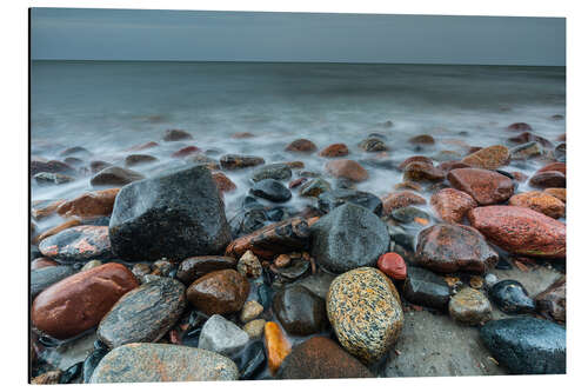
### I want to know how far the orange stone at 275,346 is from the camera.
The camera is 59.8 centimetres from the orange stone at 275,346.

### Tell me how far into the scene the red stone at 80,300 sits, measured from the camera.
The camera is 62.5 centimetres from the red stone at 80,300.

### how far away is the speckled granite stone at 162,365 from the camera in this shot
It's roughly 55.7 centimetres from the lens.

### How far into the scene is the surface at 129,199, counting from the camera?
The surface at 129,199 sits about 74.8 centimetres away.

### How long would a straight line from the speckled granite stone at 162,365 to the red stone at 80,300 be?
About 20.7 centimetres.

